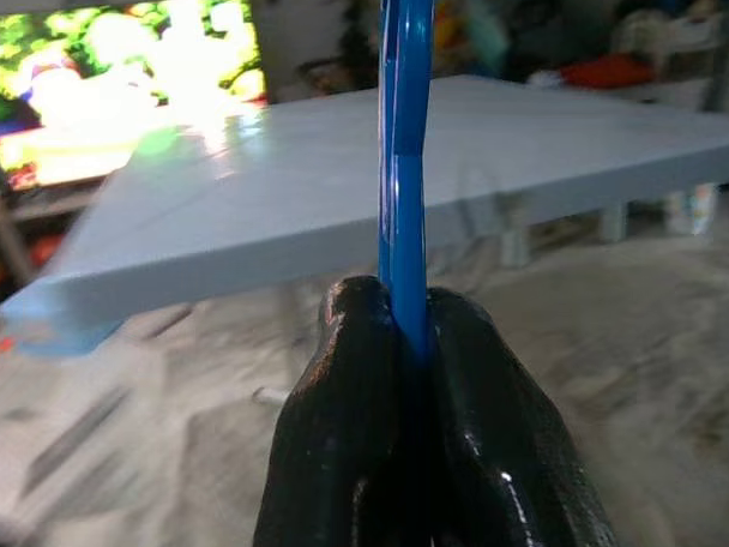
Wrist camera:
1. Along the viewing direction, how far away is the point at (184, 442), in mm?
1106 mm
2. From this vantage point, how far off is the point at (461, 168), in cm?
49.8 cm
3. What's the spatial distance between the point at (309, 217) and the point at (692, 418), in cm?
104.0 cm
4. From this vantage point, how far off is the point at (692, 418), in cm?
103.5 cm
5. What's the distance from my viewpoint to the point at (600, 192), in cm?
47.7 cm
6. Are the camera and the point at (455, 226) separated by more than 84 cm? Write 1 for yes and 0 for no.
0
